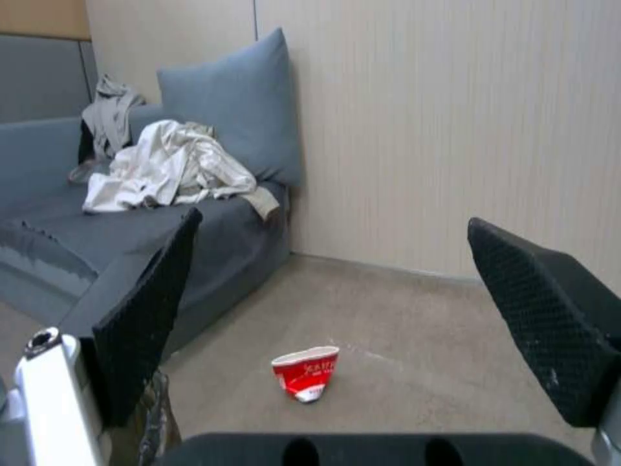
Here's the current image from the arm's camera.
How far back from point (283, 410) is point (470, 50) along the optical axis? Round it.
=> 21 cm.
depth from camera for point (204, 276)
Round it.
=> 93 cm.
Which object lies further away from the lens, point (459, 392) or point (550, 77)?
=> Point (550, 77).
what is distance of point (67, 270) to the camera
Round it.
=> 83 cm.
